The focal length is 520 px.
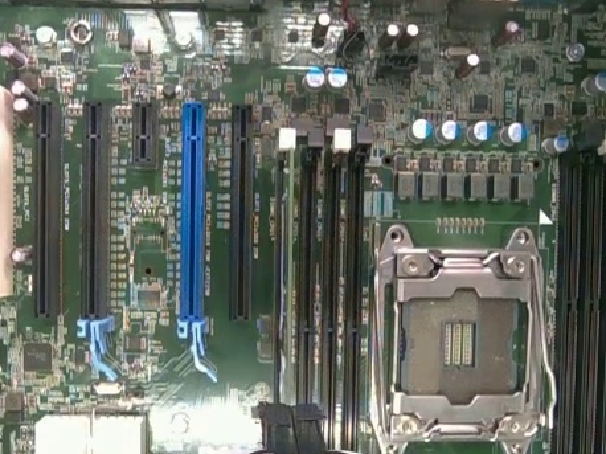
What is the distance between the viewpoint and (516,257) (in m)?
0.23

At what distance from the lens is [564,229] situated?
0.24 m

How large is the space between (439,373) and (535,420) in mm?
48

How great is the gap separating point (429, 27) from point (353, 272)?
0.369ft

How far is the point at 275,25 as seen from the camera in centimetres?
23.0

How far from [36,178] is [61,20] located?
0.07 meters

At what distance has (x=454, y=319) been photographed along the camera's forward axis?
231 mm

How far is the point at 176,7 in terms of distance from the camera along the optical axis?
8.81 inches

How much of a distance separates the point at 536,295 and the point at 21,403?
229 mm

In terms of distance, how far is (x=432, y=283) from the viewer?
0.22 metres

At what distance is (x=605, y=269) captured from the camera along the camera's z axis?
238 mm

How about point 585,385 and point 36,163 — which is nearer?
point 36,163

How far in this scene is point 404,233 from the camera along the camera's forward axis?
231 millimetres

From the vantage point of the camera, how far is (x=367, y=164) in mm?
232

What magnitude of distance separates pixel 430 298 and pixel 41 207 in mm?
170

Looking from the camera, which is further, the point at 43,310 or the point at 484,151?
the point at 484,151

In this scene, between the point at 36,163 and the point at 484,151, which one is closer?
the point at 36,163

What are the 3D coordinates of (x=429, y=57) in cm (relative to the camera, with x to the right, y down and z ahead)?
(5.5, -7.4, 23.6)

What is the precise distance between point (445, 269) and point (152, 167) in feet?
0.43

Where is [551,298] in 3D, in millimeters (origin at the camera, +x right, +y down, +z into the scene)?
(111, 32, 239)

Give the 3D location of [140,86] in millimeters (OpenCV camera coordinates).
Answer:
(-70, -60, 223)
